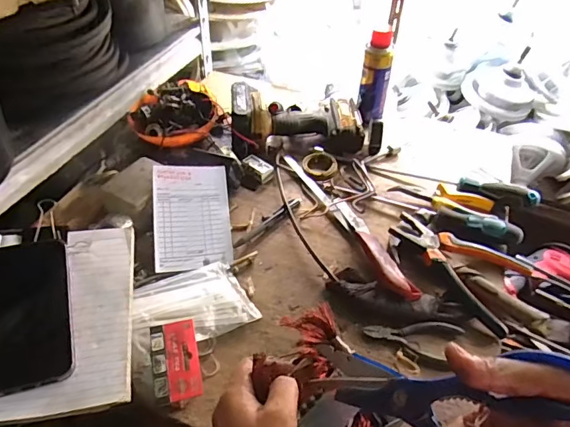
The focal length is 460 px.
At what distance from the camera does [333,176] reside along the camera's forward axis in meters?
0.713

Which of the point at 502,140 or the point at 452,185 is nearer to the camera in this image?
the point at 452,185

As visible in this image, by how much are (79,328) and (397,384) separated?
0.329 meters

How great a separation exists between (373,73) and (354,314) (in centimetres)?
42.1

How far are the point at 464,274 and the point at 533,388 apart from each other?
34.0 centimetres

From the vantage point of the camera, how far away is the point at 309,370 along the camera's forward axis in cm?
39.0

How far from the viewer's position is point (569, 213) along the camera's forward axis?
34.43 inches

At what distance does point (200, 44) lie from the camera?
2.974 feet

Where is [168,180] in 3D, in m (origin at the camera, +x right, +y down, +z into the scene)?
(-0.158, -0.046, 0.623)

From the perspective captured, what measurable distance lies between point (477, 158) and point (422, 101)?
0.689ft

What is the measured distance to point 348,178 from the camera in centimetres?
70.8

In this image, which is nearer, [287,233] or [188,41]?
[287,233]

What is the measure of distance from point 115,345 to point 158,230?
0.174 m

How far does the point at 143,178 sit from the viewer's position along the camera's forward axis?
0.626 m

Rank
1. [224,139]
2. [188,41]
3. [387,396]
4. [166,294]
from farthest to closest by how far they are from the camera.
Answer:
1. [188,41]
2. [224,139]
3. [166,294]
4. [387,396]

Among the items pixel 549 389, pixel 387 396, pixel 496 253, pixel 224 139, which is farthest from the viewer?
pixel 224 139

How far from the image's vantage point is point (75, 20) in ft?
2.146

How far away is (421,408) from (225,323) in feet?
0.905

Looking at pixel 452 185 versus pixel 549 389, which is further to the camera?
pixel 452 185

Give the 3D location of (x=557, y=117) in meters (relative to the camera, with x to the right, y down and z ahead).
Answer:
(0.539, -0.190, 0.905)

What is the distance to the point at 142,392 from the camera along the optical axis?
44.4cm

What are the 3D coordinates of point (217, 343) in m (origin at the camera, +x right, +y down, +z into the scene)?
(-0.077, 0.147, 0.519)

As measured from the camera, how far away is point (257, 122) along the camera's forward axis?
0.726 metres
